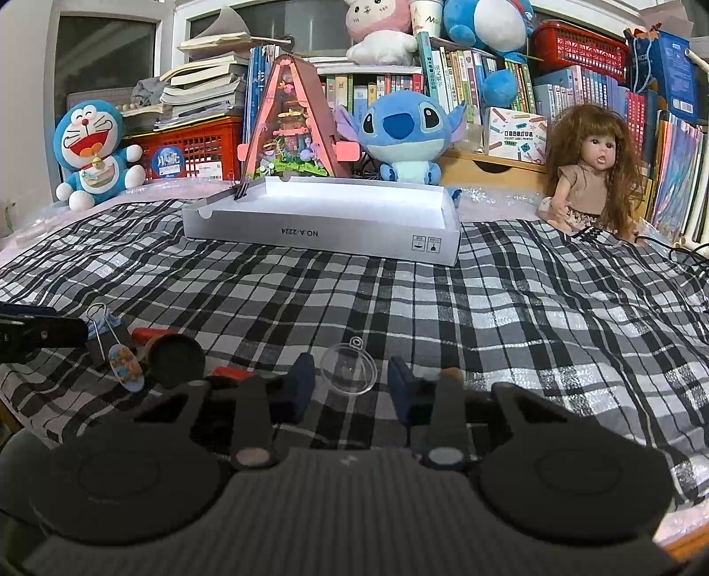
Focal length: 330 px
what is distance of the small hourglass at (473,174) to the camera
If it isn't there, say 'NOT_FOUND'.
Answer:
NOT_FOUND
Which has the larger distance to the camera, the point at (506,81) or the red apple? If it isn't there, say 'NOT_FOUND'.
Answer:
NOT_FOUND
What's the camera's distance to the point at (269,406)?
Answer:
Maybe 82 mm.
How far does the point at (122,298) sit from the point at (301,315)?
Answer:
About 164 mm, straight-line.
Point to a white box, then give the depth in millimeters. If it isn't there, say 'NOT_FOUND'.
Answer:
(324,231), 312 mm
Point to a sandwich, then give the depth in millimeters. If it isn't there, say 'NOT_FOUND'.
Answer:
NOT_FOUND
